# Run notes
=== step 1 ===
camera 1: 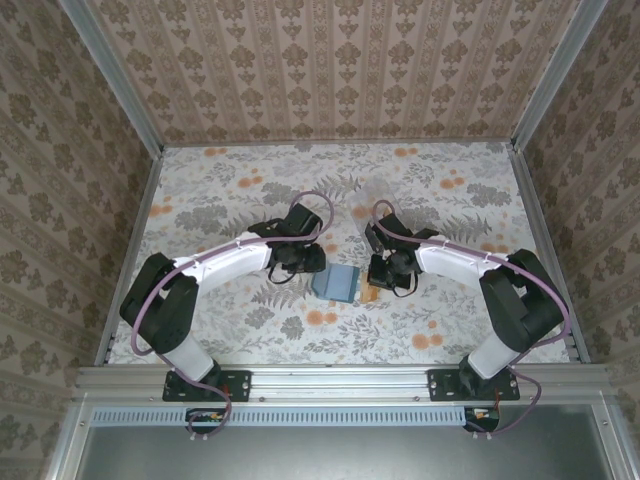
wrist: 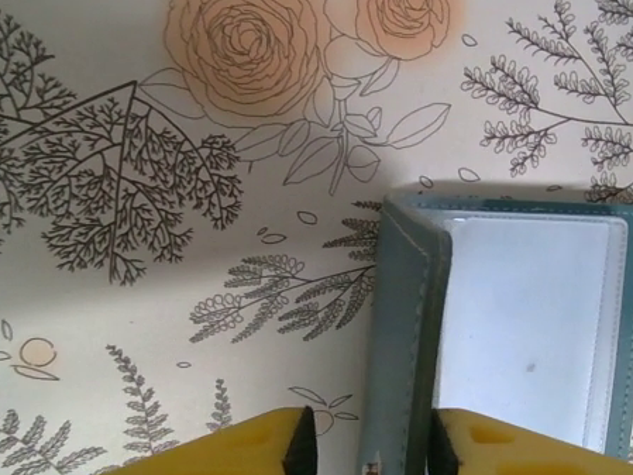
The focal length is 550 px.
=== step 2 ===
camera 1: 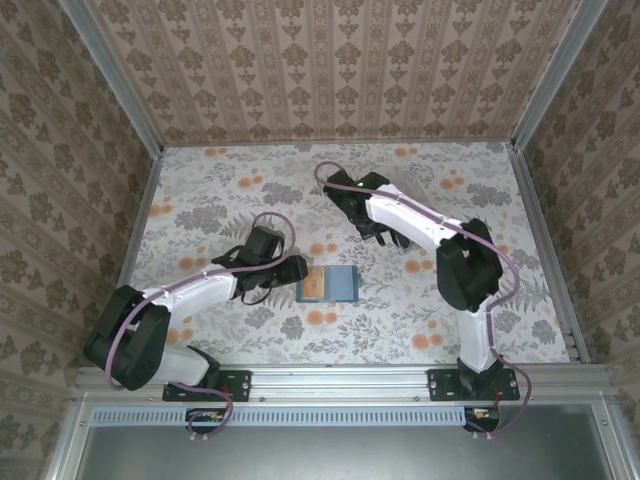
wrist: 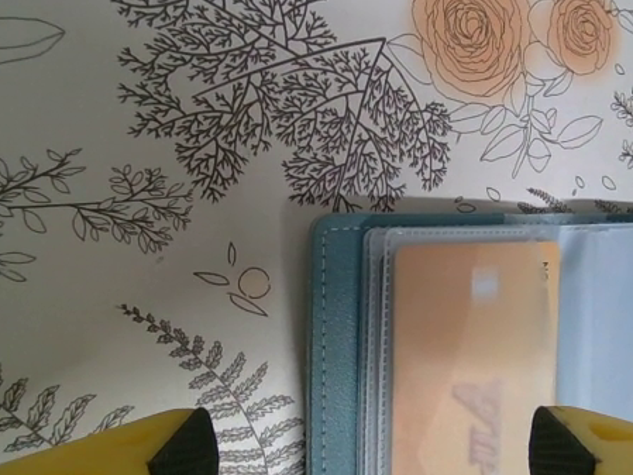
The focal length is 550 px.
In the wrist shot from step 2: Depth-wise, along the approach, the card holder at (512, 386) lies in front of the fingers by 44 millimetres.
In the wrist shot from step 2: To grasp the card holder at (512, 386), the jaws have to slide right.
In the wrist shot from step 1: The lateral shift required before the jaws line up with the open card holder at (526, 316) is 48 millimetres to the right.
